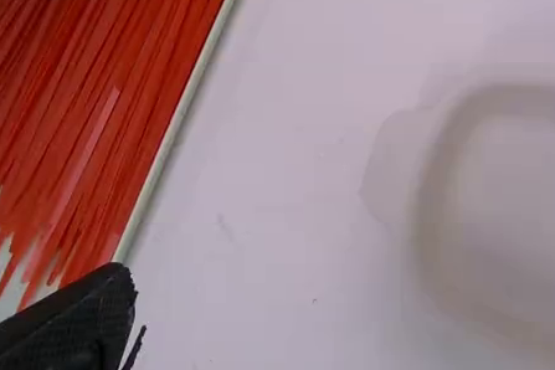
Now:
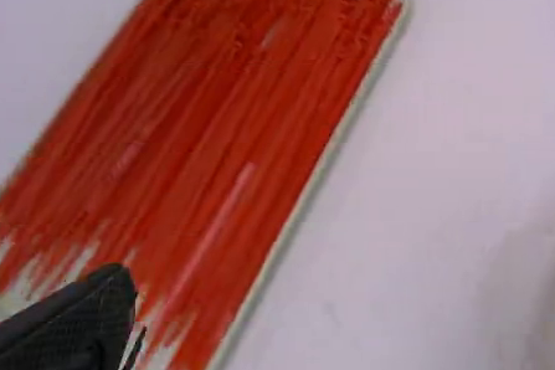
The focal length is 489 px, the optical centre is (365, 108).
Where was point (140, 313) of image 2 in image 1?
[15, 255]
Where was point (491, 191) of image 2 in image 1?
[373, 83]
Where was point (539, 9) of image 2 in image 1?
out of view
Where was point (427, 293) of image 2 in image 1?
[316, 191]
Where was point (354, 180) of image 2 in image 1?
[233, 88]
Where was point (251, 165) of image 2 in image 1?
[119, 84]
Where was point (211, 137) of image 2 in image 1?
[71, 59]
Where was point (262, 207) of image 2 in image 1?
[136, 127]
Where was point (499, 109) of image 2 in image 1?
out of view
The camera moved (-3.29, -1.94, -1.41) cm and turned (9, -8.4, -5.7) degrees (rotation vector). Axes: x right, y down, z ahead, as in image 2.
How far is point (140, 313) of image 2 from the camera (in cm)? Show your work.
Same point in image 1: (15, 255)
Lens distortion: small
With the camera's turn undone = (15, 255) rotated by (-9, 8.4, 5.7) degrees = (83, 294)
Shift in x = 83 - 140 = -57 px
Pixels from centre = 83 - 365 = -282 px
Depth = (focal length · move right - pixels from centre · move ahead) / shift = (489 · (-3.29) - (-282) · (-1.41)) / (-57) = (-1608.81 - 397.62) / (-57) = -2006.43 / (-57) = 35.2 cm
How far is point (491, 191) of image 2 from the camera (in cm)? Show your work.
Same point in image 1: (373, 83)
Lens distortion: small
With the camera's turn undone = (373, 83) rotated by (-9, 8.4, 5.7) degrees = (444, 165)
Shift in x = 444 - 491 = -47 px
Pixels from centre = 444 - 365 = 79 px
Depth = (focal length · move right - pixels from centre · move ahead) / shift = (489 · (-3.29) - 79 · (-1.41)) / (-47) = (-1608.81 - (-111.39)) / (-47) = -1497.42 / (-47) = 31.9 cm
